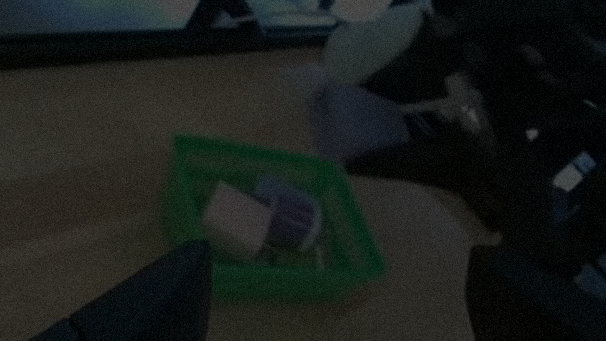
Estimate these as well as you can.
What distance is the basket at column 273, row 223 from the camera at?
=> 441 mm
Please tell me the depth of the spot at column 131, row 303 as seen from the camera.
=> 79 mm
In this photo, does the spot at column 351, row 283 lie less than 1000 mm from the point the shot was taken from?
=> yes
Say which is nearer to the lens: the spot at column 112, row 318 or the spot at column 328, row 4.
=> the spot at column 112, row 318
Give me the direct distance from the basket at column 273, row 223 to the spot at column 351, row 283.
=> 75 mm
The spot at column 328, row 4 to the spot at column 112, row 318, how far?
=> 3092 mm
